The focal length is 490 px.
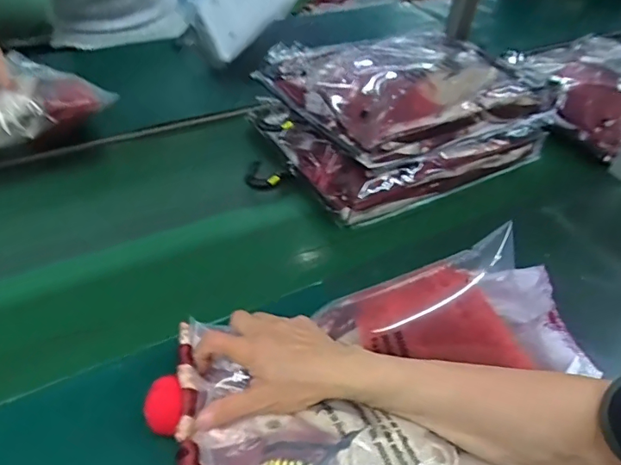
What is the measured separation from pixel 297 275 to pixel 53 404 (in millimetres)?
308

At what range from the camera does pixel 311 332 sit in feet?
1.579

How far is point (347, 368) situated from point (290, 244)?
271 mm

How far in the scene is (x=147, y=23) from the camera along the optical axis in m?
1.175

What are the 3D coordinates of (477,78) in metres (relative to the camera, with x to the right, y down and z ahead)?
(0.246, -0.227, 0.724)

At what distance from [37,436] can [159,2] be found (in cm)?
101.2

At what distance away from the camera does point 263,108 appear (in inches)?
32.93

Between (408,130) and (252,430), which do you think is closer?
(252,430)

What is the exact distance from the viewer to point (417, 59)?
775mm

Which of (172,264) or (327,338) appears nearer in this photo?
(327,338)

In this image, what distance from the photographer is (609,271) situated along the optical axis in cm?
70.4

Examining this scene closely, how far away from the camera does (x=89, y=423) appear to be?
485mm

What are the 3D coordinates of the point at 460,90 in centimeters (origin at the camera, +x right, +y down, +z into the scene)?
(21.5, -20.4, 70.8)

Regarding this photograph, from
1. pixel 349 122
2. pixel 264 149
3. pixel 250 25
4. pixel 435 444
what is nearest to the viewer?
pixel 435 444

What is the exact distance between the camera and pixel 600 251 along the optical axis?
0.723 m

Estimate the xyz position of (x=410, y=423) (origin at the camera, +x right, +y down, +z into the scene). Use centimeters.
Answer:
(9.0, 17.0, 43.9)

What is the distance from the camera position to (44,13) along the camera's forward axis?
1.091m

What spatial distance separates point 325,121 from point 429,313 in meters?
0.343

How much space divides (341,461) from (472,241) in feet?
1.217

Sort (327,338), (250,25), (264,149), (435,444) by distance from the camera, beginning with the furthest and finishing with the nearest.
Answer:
(250,25)
(264,149)
(327,338)
(435,444)

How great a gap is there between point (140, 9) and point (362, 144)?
2.513 ft

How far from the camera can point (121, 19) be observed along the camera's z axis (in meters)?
1.130
